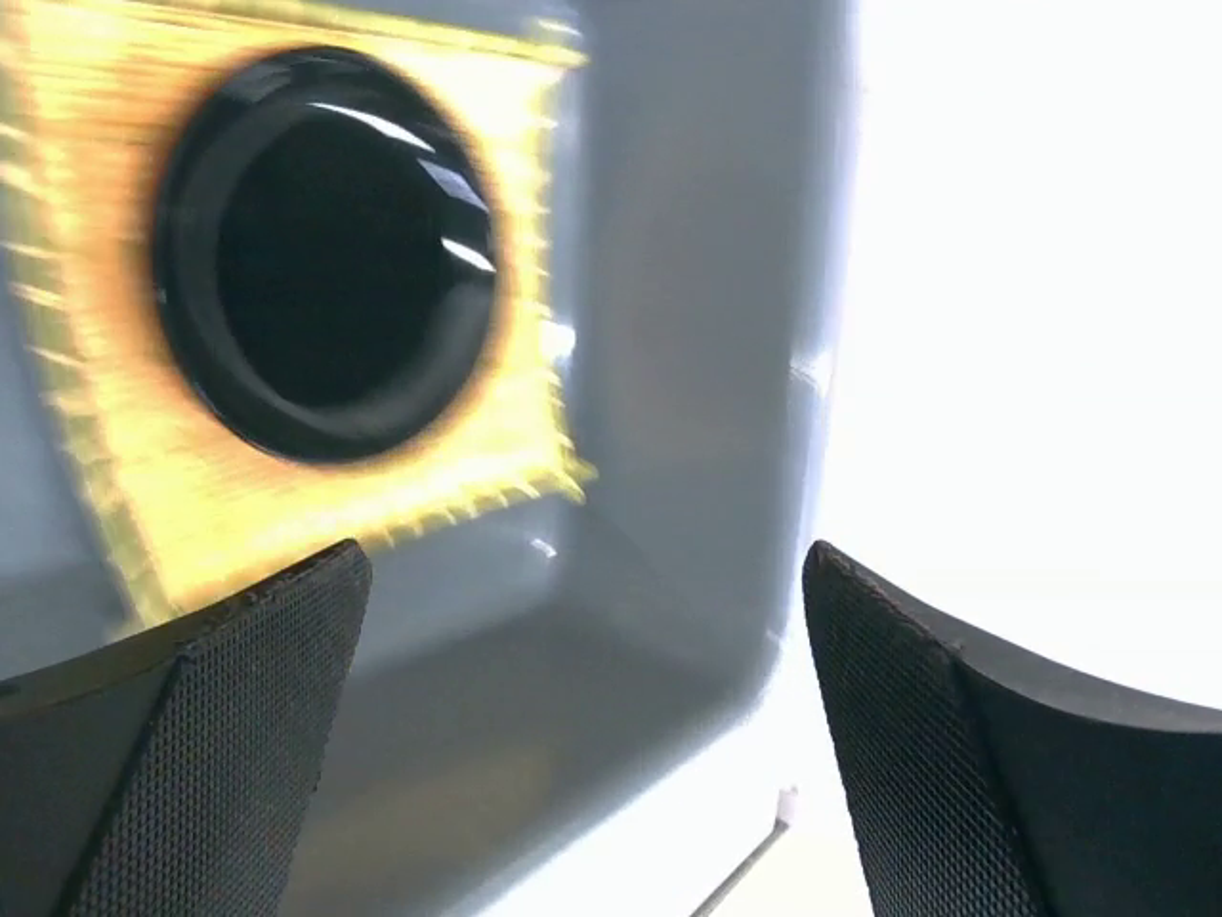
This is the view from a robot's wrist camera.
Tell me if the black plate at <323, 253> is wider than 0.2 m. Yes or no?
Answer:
No.
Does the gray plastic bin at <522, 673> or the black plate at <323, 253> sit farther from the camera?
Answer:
gray plastic bin
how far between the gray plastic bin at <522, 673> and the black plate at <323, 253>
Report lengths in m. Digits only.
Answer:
0.203
